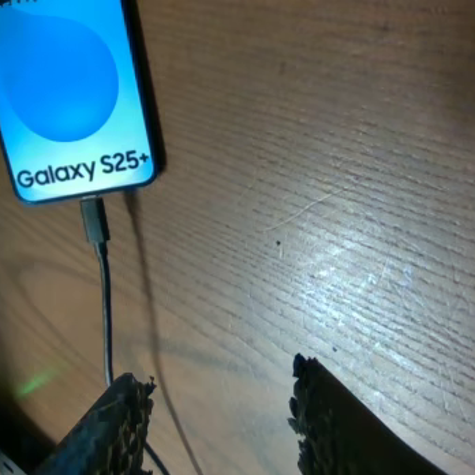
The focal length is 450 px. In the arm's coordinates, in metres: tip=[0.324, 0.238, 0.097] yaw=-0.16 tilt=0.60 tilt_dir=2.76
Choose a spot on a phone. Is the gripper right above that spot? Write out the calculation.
Phone: at (59, 47)
Spot straight below the gripper: (351, 264)
Offset right in the image ≈ -0.132 m
Offset up in the image ≈ 0.086 m
Image right, in the arm's axes = (cos(yaw), sin(yaw)) = (cos(-0.16), sin(-0.16)) = (0.987, -0.159)
Image up, in the arm's axes = (-sin(yaw), cos(yaw)) = (0.159, 0.987)
Move = offset right · image right + offset up · image up = -0.132 · (0.987, -0.159) + 0.086 · (0.159, 0.987) = (-0.117, 0.106) m
Goal = tip + move = (0.324, 0.238) + (-0.117, 0.106) = (0.207, 0.344) m
Distance to move = √((-0.117)² + 0.106²) = 0.158 m
Lined up (within 0.02 m)? 0.158 ≥ 0.02, so no
